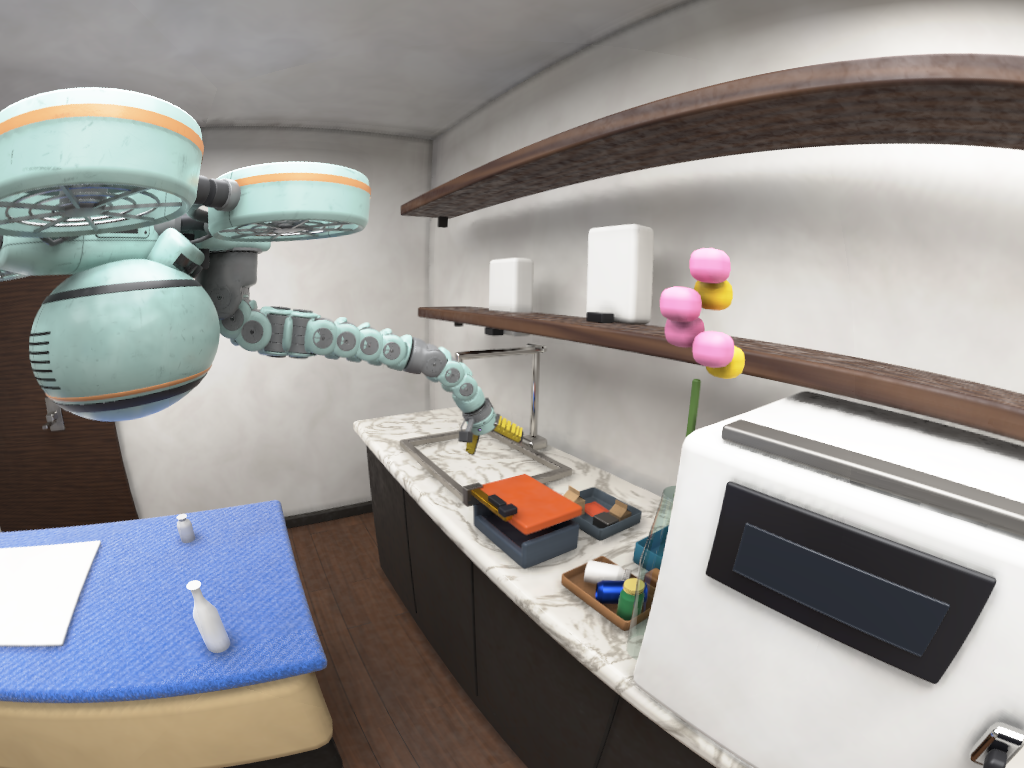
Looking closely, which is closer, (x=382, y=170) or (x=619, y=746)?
(x=619, y=746)

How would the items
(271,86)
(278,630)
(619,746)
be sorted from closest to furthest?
(619,746) → (278,630) → (271,86)

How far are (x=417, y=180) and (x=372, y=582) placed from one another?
262.0cm

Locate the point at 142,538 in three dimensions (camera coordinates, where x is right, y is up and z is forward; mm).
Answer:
(-1393, -583, 1157)

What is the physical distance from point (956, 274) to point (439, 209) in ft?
6.772

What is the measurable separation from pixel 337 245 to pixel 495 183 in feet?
5.062

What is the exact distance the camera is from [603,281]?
1293 millimetres

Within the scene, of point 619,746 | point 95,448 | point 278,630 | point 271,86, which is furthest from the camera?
point 95,448

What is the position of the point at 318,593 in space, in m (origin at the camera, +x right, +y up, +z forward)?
(-1.067, -1.155, 2.055)

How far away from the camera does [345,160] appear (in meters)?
2.480

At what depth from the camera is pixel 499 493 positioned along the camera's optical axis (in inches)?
45.51

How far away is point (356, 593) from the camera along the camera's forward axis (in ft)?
6.899

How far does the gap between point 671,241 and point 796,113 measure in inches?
28.52

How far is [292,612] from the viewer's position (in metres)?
0.992

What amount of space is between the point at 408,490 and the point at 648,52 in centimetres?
184.9

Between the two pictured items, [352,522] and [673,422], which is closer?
[673,422]

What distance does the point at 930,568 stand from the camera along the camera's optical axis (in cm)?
25.5

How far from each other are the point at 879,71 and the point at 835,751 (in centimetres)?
101.1

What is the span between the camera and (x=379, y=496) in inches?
81.81

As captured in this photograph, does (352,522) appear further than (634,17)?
Yes

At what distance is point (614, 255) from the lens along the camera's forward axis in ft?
4.070

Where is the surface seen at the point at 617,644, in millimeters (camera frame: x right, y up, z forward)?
(212, -525, 754)

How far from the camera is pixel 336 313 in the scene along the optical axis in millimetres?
2681
